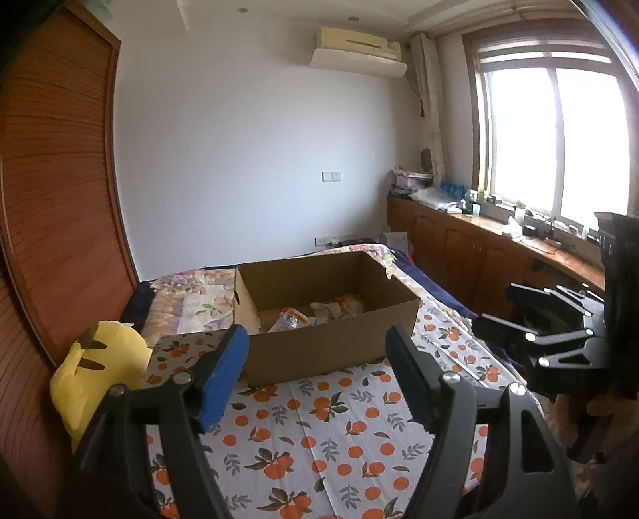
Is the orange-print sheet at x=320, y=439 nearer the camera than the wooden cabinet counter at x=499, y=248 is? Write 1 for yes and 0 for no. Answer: 1
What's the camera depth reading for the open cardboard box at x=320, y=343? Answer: Around 0.36 metres
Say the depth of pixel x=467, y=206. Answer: Around 1.61 metres
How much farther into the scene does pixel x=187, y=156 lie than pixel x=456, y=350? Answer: Around 1.23 metres
